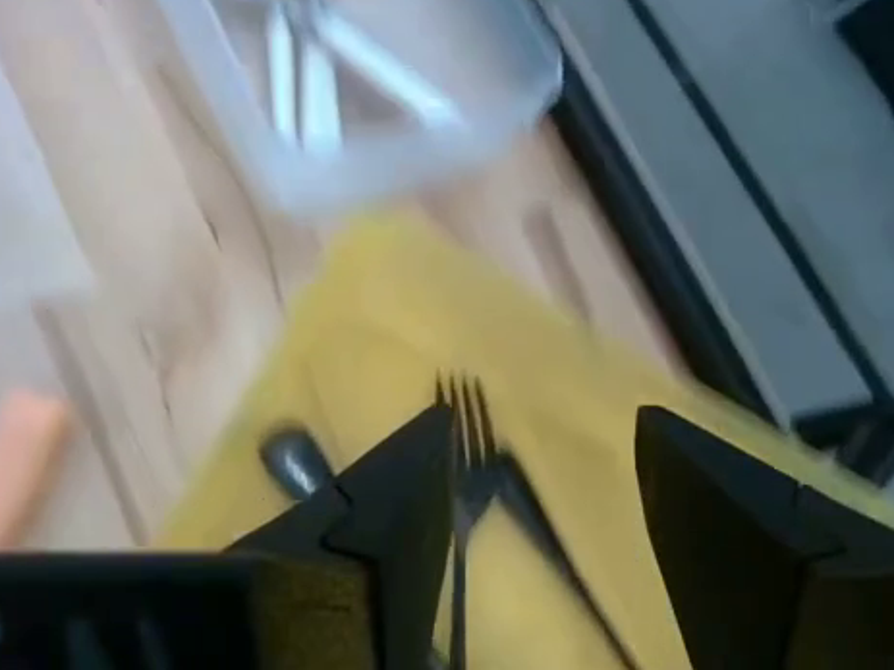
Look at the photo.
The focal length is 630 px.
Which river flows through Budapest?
The Danube

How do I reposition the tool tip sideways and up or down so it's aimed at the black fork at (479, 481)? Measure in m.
Left: 0.015 m, down: 0.090 m

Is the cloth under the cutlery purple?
No, it's yellow.

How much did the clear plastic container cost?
I can't tell that from the photo.

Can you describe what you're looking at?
My dark gripper jaws are above a yellow cloth holding dark cutlery, on a wooden surface with a clear container of pale utensils nearby.

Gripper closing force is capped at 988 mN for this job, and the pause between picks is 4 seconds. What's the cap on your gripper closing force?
988 mN

